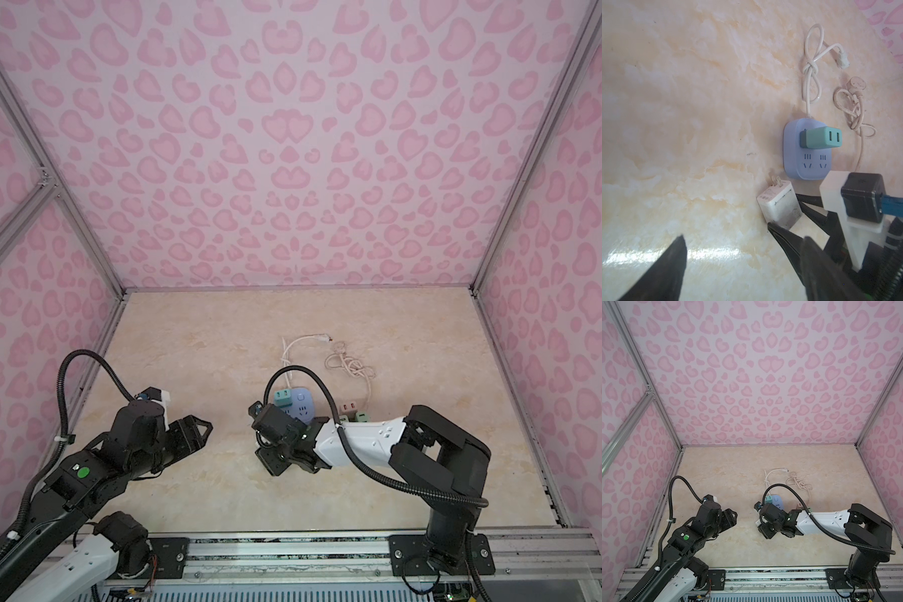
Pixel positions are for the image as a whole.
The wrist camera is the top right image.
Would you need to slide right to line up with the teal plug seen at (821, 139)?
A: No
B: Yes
B
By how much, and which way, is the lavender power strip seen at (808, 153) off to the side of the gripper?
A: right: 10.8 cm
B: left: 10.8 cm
A
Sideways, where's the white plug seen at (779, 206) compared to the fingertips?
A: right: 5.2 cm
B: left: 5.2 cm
A
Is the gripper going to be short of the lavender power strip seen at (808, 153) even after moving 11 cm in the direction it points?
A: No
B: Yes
B
